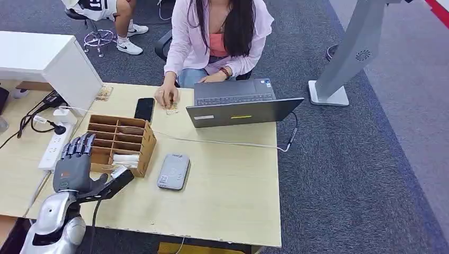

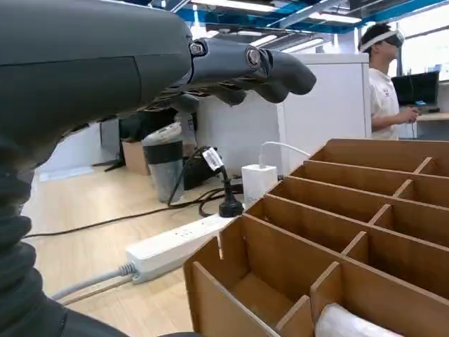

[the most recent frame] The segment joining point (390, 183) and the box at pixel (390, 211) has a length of 32 millimetres.
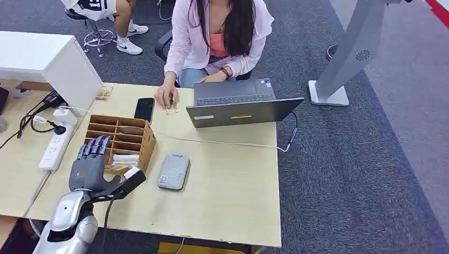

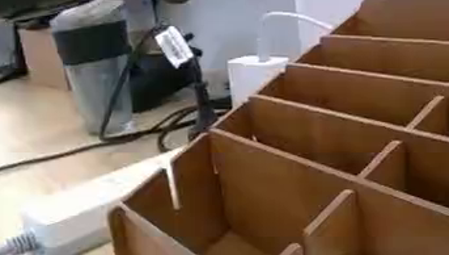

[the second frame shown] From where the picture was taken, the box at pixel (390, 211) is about 174 millimetres away.
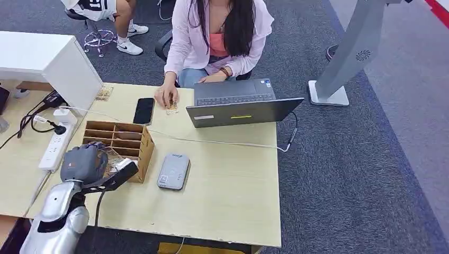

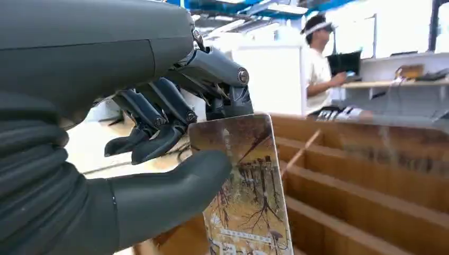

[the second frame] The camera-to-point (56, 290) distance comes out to 352 millimetres.
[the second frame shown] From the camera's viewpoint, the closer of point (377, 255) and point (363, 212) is point (377, 255).
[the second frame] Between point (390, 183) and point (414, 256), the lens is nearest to point (414, 256).
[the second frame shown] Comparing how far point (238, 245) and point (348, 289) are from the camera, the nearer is point (348, 289).
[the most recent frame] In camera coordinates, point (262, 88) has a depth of 476 millimetres.
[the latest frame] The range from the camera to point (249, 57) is 445 millimetres.
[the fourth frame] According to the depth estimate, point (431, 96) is 197 millimetres from the camera.
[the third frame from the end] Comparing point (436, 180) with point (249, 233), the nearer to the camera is point (436, 180).
